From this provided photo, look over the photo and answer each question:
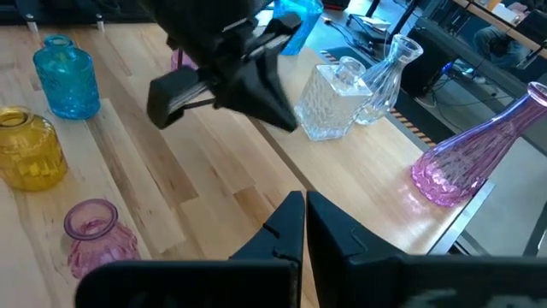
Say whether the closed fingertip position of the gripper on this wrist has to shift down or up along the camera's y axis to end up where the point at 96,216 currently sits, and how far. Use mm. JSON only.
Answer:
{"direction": "down", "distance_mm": 34}

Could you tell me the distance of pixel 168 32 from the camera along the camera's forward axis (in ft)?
0.813

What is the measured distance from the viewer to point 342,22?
11.177 feet

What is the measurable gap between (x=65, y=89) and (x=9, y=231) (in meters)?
0.185

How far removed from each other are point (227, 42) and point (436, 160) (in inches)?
10.38

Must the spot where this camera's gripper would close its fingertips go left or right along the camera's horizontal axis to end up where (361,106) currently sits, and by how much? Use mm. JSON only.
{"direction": "right", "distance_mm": 83}

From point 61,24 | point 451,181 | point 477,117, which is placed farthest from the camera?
point 477,117

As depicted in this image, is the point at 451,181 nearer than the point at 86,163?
Yes

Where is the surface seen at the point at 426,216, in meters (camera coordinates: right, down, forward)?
(0.163, 0.069, 0.305)

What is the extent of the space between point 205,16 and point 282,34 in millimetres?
87

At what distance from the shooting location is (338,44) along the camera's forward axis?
2.951 metres

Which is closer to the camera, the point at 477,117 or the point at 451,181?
the point at 451,181

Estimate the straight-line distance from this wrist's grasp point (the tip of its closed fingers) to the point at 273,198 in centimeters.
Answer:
33.0

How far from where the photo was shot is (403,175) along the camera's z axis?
338 millimetres

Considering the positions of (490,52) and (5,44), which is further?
(490,52)

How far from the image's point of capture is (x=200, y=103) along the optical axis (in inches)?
20.23

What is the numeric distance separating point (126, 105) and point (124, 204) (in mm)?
187

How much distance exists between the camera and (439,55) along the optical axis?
2.525 m

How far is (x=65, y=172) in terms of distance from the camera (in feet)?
1.154

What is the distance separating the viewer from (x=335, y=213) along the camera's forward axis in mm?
83

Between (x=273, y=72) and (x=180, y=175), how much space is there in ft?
0.748

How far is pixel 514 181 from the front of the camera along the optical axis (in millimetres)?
2338

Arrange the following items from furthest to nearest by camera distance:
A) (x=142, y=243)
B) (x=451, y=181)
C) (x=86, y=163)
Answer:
(x=86, y=163) → (x=142, y=243) → (x=451, y=181)

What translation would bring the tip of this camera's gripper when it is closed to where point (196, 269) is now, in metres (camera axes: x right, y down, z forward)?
(-0.021, -0.004, -0.074)

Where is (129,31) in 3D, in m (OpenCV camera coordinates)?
(-0.319, -0.262, 0.587)

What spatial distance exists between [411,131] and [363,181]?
223.7cm

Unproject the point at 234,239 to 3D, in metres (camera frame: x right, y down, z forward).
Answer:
(-0.059, 0.115, 0.372)
